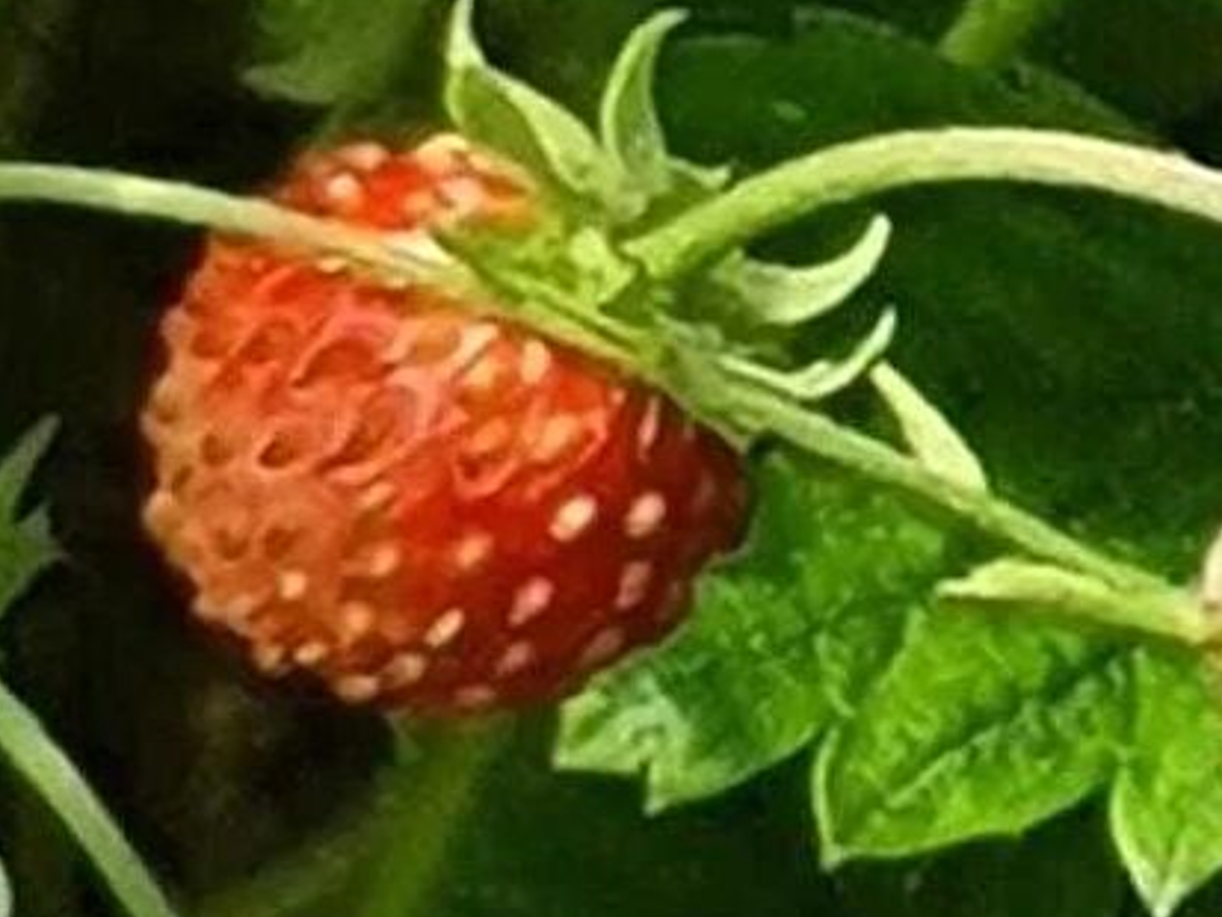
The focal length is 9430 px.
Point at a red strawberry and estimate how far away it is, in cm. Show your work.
Position in the image: (415, 462)
Edges: (181, 297), (661, 637)
Size in the image = √((661 - 181)² + (637 - 297)²) = 588 px
Actual size ≈ 1.5 cm
Depth = focal length · actual size / size in the image = 9430 · 1.5 / 588 = 24.1 cm
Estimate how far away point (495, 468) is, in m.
0.244
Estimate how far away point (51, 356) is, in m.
0.303
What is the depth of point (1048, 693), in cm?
26.6
